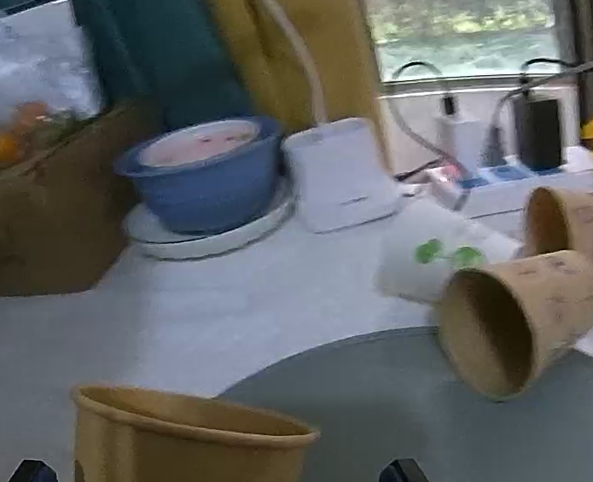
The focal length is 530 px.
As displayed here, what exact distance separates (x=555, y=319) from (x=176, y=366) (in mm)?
244

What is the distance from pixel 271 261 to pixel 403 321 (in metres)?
0.145

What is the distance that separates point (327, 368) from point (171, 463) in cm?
21.9

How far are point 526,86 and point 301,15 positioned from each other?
218 millimetres

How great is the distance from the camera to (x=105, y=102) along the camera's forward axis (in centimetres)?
58.7

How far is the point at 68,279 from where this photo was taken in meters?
0.462

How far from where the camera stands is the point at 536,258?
0.881 feet

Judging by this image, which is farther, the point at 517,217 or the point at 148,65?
the point at 148,65

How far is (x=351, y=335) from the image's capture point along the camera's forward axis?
13.67 inches

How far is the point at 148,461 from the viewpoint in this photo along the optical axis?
0.349 ft

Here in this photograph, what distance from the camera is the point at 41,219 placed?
427 millimetres

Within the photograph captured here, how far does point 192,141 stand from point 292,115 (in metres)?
0.111

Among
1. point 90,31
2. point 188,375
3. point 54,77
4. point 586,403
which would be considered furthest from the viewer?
point 90,31

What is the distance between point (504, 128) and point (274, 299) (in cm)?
28.7

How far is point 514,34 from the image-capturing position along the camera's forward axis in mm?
1759

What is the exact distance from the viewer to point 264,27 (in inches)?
19.25

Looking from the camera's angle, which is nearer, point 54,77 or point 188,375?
point 188,375

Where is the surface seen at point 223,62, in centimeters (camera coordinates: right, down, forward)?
(-7.1, -18.8, 52.8)

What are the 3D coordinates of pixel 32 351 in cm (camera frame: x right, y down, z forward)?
(-21.9, 8.9, 39.4)

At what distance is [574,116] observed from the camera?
58.2 centimetres

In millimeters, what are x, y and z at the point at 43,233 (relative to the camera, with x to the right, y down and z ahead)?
(-225, -12, 435)

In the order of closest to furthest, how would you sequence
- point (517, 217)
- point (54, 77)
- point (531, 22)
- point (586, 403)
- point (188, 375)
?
point (586, 403) < point (188, 375) < point (517, 217) < point (54, 77) < point (531, 22)
